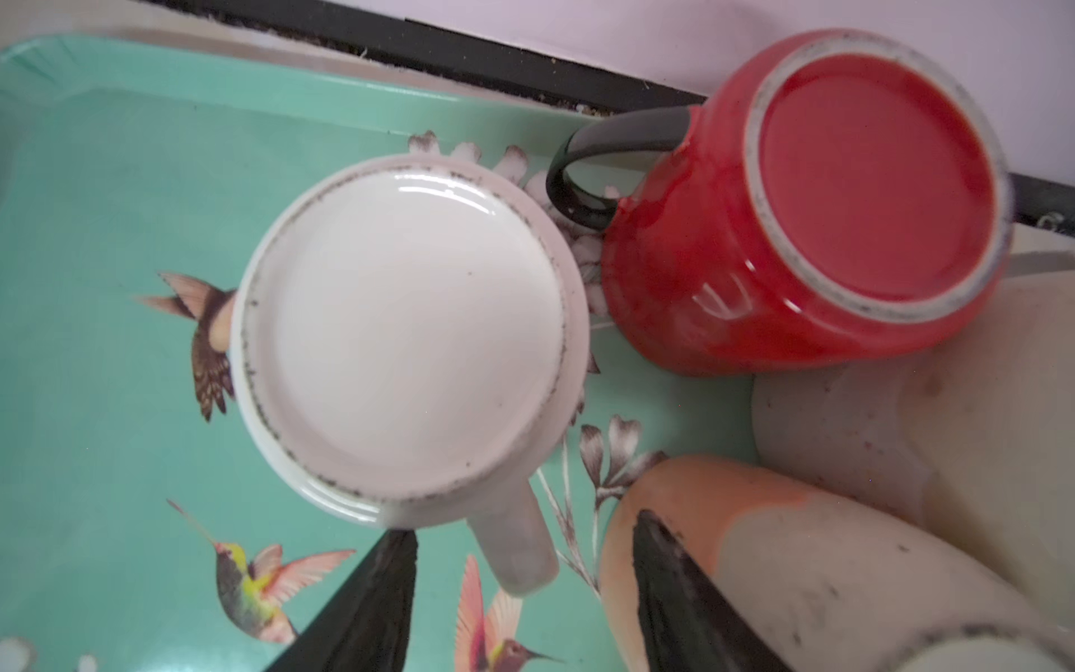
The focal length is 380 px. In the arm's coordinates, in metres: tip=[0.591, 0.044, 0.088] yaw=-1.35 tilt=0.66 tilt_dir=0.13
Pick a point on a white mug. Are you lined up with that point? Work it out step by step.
White mug: at (401, 343)
Where the gripper would land, going straight down: (507, 479)
Error right in the image ≈ -0.027 m
Error up in the image ≈ 0.043 m
Image right, in the arm's axes = (cos(yaw), sin(yaw)) = (cos(-1.35), sin(-1.35)) = (0.219, -0.976)
Image up, in the arm's axes = (-sin(yaw), cos(yaw)) = (0.976, 0.219)
Move = error right × image right + error up × image up = -0.027 × (0.219, -0.976) + 0.043 × (0.976, 0.219) = (0.036, 0.036) m
Target = tip + move = (0.591, 0.044) + (0.036, 0.036) = (0.627, 0.080) m
Distance to move = √(0.036² + 0.036²) = 0.051 m
Lined up (within 0.02 m)? 0.051 ≥ 0.02, so no
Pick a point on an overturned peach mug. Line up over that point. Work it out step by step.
Overturned peach mug: at (727, 553)
Where the gripper would land, going straight down: (507, 479)
Error right in the image ≈ 0.053 m
Error up in the image ≈ -0.005 m
Image right, in the arm's axes = (cos(yaw), sin(yaw)) = (cos(-1.35), sin(-1.35)) = (0.219, -0.976)
Image up, in the arm's axes = (-sin(yaw), cos(yaw)) = (0.976, 0.219)
Move = error right × image right + error up × image up = 0.053 × (0.219, -0.976) + (-0.005) × (0.976, 0.219) = (0.007, -0.053) m
Target = tip + move = (0.591, 0.044) + (0.007, -0.053) = (0.598, -0.009) m
Distance to move = √(0.007² + (-0.053)²) = 0.053 m
Lined up before moving (within 0.02 m)? 0.053 ≥ 0.02, so no
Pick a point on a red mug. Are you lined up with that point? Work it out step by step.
Red mug: at (815, 233)
Where the gripper would land, going straight down: (507, 479)
Error right in the image ≈ 0.068 m
Error up in the image ≈ 0.067 m
Image right, in the arm's axes = (cos(yaw), sin(yaw)) = (cos(-1.35), sin(-1.35)) = (0.219, -0.976)
Image up, in the arm's axes = (-sin(yaw), cos(yaw)) = (0.976, 0.219)
Move = error right × image right + error up × image up = 0.068 × (0.219, -0.976) + 0.067 × (0.976, 0.219) = (0.080, -0.052) m
Target = tip + move = (0.591, 0.044) + (0.080, -0.052) = (0.671, -0.008) m
Distance to move = √(0.080² + (-0.052)²) = 0.095 m
Lined up (within 0.02 m)? 0.095 ≥ 0.02, so no
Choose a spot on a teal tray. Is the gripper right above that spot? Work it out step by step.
Teal tray: at (87, 174)
Where the gripper would land, going straight down: (507, 479)
Error right in the image ≈ -0.185 m
Error up in the image ≈ 0.122 m
Image right, in the arm's axes = (cos(yaw), sin(yaw)) = (cos(-1.35), sin(-1.35)) = (0.219, -0.976)
Image up, in the arm's axes = (-sin(yaw), cos(yaw)) = (0.976, 0.219)
Move = error right × image right + error up × image up = -0.185 × (0.219, -0.976) + 0.122 × (0.976, 0.219) = (0.079, 0.207) m
Target = tip + move = (0.591, 0.044) + (0.079, 0.207) = (0.670, 0.251) m
Distance to move = √(0.079² + 0.207²) = 0.222 m
Lined up (within 0.02 m)? 0.222 ≥ 0.02, so no
